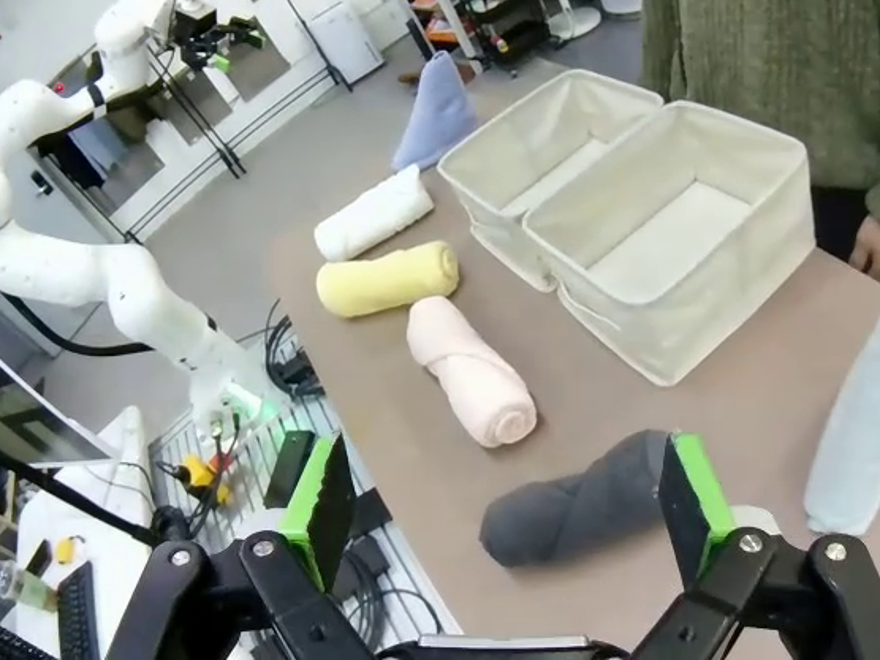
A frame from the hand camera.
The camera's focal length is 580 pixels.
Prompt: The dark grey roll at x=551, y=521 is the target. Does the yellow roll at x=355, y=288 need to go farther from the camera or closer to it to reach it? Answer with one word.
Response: closer

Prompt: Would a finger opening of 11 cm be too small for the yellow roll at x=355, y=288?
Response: no

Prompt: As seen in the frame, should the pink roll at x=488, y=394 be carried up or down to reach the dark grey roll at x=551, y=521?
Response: down

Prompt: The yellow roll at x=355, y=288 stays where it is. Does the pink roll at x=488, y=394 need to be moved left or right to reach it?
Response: left

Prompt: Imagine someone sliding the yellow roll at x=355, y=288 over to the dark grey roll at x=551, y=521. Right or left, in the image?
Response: right

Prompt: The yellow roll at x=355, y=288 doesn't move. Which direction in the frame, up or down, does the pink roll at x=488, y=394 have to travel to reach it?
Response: up

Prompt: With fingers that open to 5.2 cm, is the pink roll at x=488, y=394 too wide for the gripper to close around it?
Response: yes

